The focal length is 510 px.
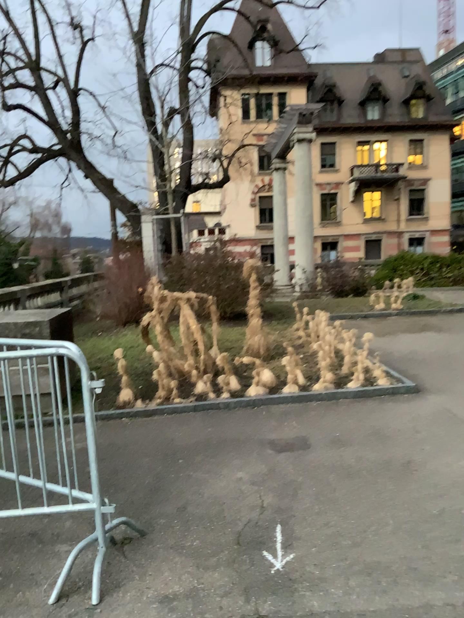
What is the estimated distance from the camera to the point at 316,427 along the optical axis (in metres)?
4.46

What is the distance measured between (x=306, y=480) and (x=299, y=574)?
1012 millimetres

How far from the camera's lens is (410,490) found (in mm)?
3119

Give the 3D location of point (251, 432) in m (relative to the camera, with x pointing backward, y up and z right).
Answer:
(-4.43, -1.12, 0.18)

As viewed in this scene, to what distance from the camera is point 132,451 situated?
13.4 feet

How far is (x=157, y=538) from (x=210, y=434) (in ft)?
5.38

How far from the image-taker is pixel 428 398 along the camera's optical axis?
4992 millimetres

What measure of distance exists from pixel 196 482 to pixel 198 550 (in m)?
0.80

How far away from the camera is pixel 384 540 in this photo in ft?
8.54

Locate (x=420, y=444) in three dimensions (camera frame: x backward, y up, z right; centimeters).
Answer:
(-383, -106, 141)

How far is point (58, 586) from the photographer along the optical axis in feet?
7.89

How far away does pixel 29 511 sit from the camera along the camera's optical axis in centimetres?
250

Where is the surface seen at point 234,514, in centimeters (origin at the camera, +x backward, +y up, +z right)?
(-301, -124, 2)

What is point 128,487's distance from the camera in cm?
343

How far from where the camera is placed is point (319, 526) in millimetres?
2799
